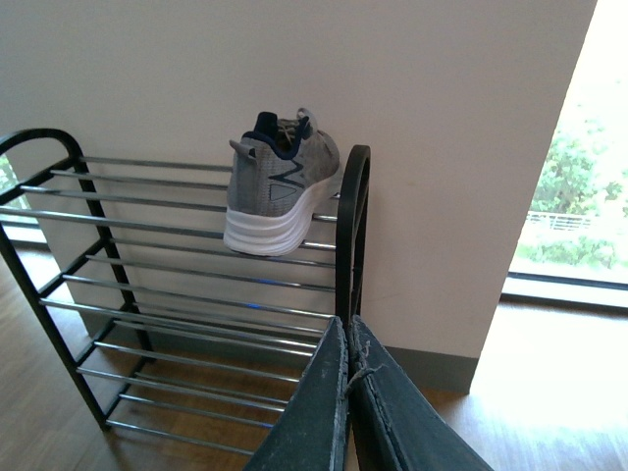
I want to know how far point (463, 62) is from the camera.
A. 12.7 cm
B. 24.6 cm
C. 47.8 cm
D. 92.7 cm
-> C.
How far away from the viewer does point (249, 19) sit?
A. 208.3 cm
B. 100.8 cm
C. 23.6 cm
D. 48.8 cm
-> D.
the depth at point (81, 390)?
A. 72.2 cm
B. 43.3 cm
-> A.
